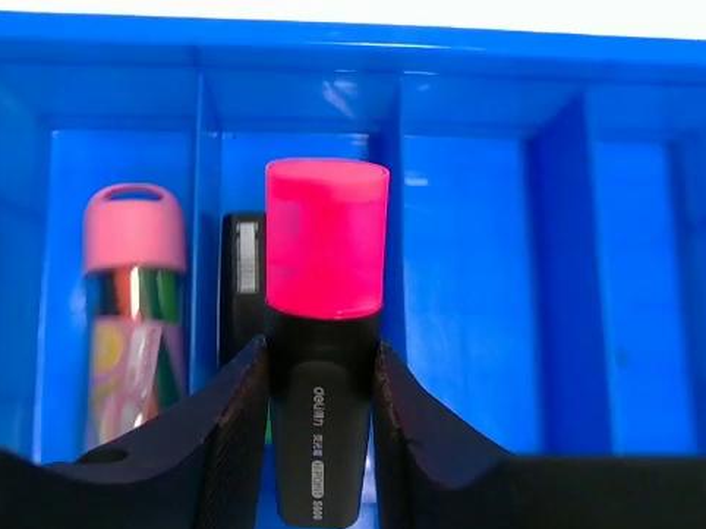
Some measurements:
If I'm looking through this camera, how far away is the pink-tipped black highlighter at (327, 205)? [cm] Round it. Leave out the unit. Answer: 12
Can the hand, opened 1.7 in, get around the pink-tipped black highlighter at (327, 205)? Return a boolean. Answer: true
